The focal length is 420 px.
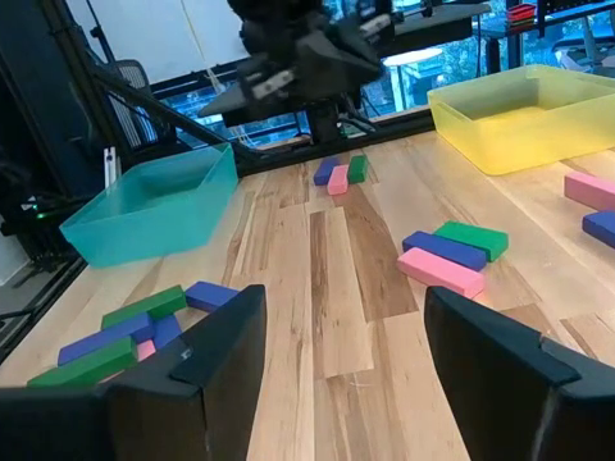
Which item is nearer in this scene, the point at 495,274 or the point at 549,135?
the point at 495,274

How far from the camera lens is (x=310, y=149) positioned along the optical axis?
0.74 meters

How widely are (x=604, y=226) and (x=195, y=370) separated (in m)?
0.38

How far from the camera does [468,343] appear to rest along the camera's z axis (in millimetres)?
83

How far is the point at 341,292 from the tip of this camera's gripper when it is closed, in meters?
0.27

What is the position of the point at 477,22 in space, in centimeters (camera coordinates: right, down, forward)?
(42.6, -52.2, 102.4)

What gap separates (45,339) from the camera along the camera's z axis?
433mm

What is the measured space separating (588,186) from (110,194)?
24.76 inches

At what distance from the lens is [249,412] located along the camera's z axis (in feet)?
0.28

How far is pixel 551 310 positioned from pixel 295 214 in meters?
0.33

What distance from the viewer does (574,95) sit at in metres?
0.59

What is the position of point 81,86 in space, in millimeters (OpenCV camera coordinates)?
(-369, -235, 684)

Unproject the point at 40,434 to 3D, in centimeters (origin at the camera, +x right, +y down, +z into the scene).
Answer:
(-2.3, 1.8, 3.7)

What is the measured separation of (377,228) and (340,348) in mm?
182

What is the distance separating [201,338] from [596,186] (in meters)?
0.42

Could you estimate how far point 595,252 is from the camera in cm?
33.2

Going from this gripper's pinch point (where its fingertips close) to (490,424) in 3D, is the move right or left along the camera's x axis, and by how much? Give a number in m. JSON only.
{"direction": "right", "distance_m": 0.020}

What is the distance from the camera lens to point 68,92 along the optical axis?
2.57m

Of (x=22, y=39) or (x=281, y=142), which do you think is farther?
(x=22, y=39)

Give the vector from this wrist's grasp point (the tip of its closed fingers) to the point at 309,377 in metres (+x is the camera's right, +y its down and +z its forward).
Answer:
(-0.012, 0.086, 0.187)

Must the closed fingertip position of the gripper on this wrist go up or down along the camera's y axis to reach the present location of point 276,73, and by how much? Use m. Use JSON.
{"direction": "up", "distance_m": 0.163}

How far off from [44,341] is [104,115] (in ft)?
1.38

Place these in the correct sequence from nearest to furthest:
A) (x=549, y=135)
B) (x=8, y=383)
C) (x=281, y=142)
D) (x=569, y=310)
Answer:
(x=569, y=310) < (x=8, y=383) < (x=549, y=135) < (x=281, y=142)

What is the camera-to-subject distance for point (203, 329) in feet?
0.26

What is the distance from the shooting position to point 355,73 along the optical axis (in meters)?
0.36

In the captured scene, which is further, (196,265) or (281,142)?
(281,142)

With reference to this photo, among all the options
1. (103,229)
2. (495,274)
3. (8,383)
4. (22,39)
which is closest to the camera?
(495,274)
